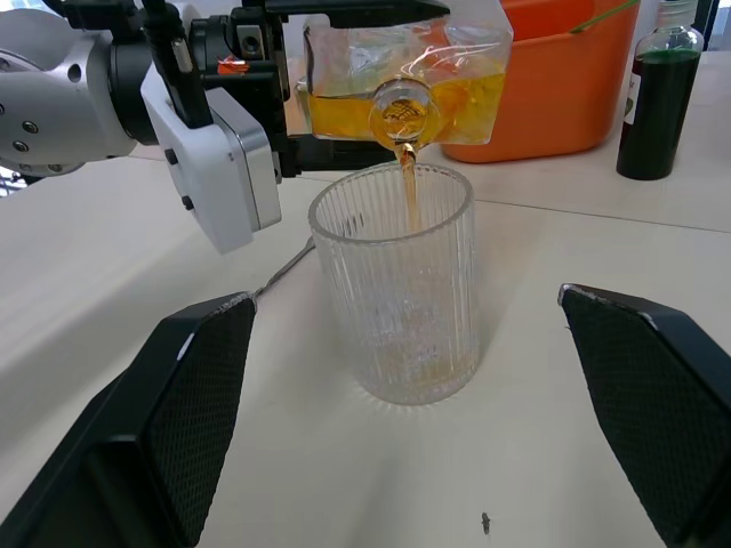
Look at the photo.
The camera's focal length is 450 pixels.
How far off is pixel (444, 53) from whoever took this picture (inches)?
About 7.0 in.

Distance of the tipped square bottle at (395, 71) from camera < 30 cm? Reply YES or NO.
YES

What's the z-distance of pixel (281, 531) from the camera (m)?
Around 0.172 m.

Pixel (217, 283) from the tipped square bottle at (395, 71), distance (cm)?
Best guess: 20.1 cm.

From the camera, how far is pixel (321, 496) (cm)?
The depth is 18.1 cm.

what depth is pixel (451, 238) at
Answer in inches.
6.4 in from the camera.

